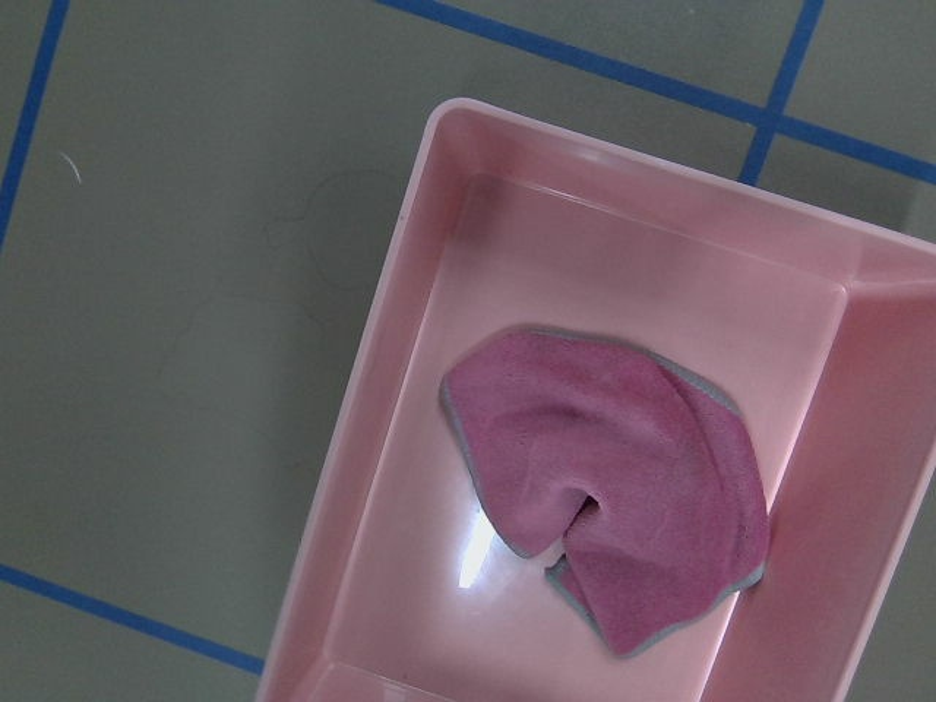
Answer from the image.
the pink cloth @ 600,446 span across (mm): 146
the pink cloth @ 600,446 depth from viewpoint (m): 0.341
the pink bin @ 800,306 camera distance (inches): 14.8
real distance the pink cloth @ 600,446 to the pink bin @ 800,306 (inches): 5.6
